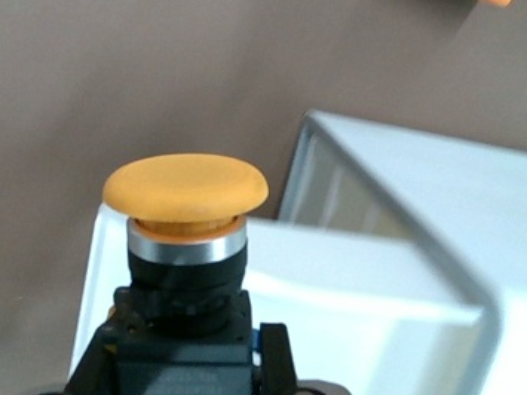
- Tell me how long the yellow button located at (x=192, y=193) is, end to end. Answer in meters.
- It comes to about 0.039 meters.
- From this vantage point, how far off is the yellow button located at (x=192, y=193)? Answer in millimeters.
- Close to 133 millimeters.
